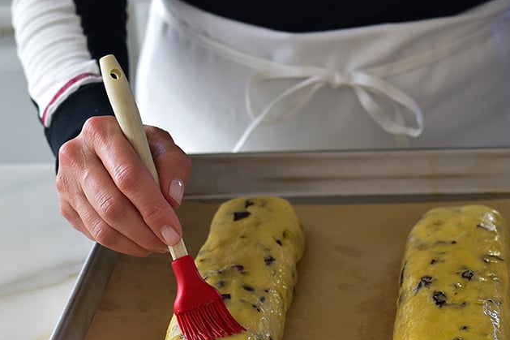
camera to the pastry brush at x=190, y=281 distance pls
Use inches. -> 31.2 inches
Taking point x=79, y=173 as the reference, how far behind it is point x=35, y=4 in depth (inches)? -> 5.7 inches
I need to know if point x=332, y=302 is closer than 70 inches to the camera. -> yep
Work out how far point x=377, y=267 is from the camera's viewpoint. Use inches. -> 35.3 inches
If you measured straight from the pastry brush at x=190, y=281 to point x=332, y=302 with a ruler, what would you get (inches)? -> 4.5 inches
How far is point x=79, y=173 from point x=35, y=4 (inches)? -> 7.8 inches
